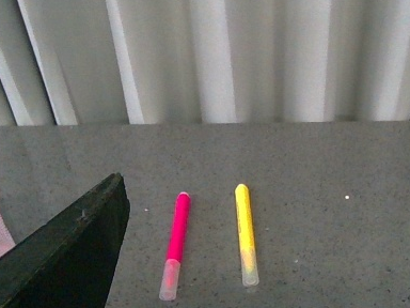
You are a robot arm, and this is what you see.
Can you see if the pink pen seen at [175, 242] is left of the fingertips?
yes
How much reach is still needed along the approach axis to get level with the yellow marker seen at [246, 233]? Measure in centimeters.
I'd say 24.3 cm.
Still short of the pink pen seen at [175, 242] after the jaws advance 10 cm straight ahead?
yes
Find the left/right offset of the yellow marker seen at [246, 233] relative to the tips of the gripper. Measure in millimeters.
From here, 24 mm left.
